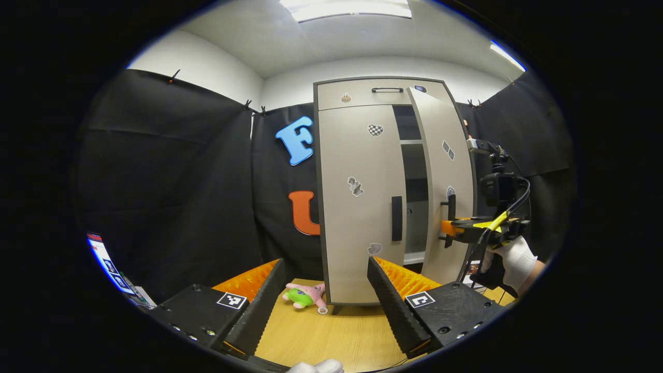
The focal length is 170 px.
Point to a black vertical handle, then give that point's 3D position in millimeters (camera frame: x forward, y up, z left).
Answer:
(396, 218), at (438, -94, -188)

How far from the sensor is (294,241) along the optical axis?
0.949 meters

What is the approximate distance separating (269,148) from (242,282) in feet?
3.367

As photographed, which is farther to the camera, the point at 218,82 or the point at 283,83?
the point at 283,83

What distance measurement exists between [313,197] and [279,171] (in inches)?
11.17

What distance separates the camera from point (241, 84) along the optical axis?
1.180 meters

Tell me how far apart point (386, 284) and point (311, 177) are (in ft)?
2.888

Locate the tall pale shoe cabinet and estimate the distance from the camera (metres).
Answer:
[362, 96], 0.466 metres

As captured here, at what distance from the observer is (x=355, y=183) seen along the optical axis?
1.528 ft

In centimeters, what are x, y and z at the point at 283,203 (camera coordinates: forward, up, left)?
(96.4, -10.0, 28.5)

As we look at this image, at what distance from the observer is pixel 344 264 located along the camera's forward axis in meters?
0.475

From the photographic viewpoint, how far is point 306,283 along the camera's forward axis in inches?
34.62

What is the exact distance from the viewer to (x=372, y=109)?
1.509 ft

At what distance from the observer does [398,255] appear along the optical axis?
44.6 centimetres

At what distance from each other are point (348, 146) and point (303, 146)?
22.14 inches

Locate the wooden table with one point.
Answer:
[331,337]

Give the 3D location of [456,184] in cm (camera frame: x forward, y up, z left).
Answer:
(35.8, 1.6, -34.3)

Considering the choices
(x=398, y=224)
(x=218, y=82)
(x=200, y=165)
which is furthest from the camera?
(x=218, y=82)

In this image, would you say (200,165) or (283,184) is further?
(283,184)

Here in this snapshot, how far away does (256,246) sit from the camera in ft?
2.989
